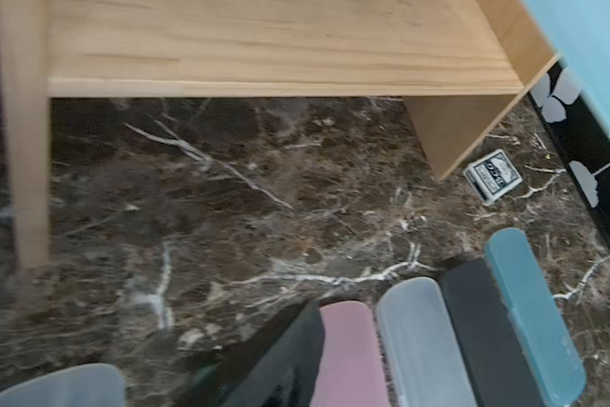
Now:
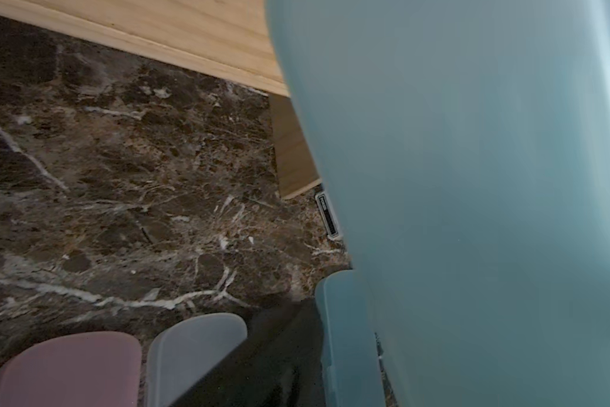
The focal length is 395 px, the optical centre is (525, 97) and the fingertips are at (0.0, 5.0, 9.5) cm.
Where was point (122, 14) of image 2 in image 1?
[271, 69]
